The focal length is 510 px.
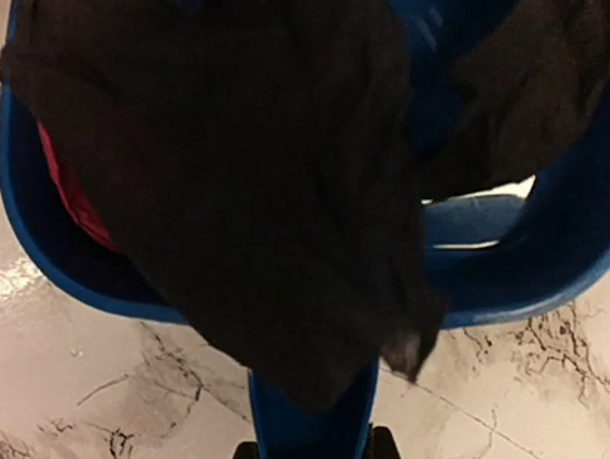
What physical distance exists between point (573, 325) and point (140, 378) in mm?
139

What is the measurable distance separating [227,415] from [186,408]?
0.013m

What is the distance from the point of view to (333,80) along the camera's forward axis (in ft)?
0.207

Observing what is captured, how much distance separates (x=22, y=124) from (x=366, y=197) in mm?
62

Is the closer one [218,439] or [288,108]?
[288,108]

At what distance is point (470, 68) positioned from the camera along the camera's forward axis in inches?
2.66

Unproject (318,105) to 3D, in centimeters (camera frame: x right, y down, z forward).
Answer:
(0.2, -1.6, 6.3)

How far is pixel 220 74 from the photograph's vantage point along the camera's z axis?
6.3 cm

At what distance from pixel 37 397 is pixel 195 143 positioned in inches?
5.03

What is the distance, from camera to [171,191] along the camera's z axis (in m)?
0.065

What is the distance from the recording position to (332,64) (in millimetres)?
63

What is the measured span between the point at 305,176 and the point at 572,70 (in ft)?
0.149

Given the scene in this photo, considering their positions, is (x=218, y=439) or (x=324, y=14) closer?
(x=324, y=14)

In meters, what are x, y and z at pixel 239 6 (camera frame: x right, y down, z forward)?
(-0.008, -0.028, 0.060)

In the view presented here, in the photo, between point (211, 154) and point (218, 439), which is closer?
point (211, 154)

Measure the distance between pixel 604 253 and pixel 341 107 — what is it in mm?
49

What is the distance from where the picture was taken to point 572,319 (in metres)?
0.151

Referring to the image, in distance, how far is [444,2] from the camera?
0.078 m

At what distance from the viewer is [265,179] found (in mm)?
64

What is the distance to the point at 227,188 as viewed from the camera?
0.211 ft

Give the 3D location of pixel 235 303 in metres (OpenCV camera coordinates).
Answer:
(-0.009, 0.010, 0.066)
